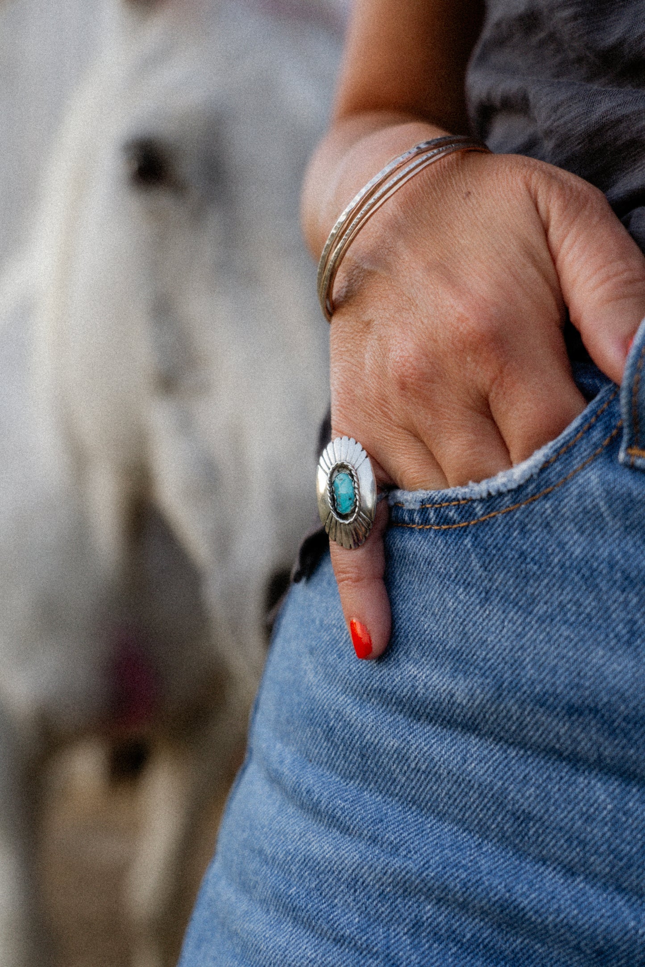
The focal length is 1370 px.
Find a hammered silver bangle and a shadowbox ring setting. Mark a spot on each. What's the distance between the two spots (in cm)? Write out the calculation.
Hammered silver bangle: at (375, 202), depth ≈ 35.3 cm
Shadowbox ring setting: at (346, 492), depth ≈ 34.5 cm
Difference in the image plane ≈ 7.5 cm
Depth difference = 35.3 - 34.5 = 0.8 cm
Total distance = √(difference in the image plane² + depth difference²) = √(7.5² + 0.8²) = 7.5 cm
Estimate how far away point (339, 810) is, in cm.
34.4
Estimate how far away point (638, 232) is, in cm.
32.3
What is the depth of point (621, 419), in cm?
29.7
